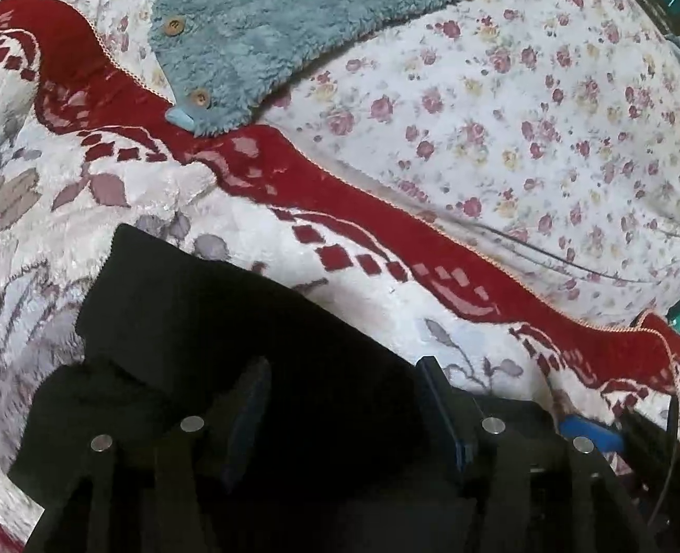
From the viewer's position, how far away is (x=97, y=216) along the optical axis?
0.594 ft

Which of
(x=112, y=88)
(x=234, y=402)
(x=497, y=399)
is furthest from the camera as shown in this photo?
(x=112, y=88)

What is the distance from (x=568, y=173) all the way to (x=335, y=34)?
0.347 metres

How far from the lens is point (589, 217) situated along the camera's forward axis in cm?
36.3

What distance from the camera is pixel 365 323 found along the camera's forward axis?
9.01 inches

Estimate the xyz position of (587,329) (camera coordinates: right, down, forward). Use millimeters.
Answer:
(428, 88, 431)

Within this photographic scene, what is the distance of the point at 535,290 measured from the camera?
1.370ft

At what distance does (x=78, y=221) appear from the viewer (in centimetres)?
17.3

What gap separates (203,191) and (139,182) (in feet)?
0.201

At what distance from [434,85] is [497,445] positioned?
0.364 metres

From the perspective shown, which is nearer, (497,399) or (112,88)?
(497,399)

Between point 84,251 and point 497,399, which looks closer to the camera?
point 84,251

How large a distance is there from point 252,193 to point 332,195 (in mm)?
91

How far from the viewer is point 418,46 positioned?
294 millimetres

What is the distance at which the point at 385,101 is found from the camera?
31.7 centimetres

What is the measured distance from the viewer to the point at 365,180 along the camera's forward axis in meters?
0.362

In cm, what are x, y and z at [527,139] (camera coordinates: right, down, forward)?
(23.5, -17.5, 33.1)

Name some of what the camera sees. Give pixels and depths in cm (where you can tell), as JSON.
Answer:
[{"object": "red-and-white floral blanket", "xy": [59, 196]}, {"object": "flowered quilt", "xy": [530, 118], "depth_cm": 32.4}, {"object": "teal fleece garment", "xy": [294, 23], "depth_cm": 25.9}, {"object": "black pants", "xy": [200, 332]}]
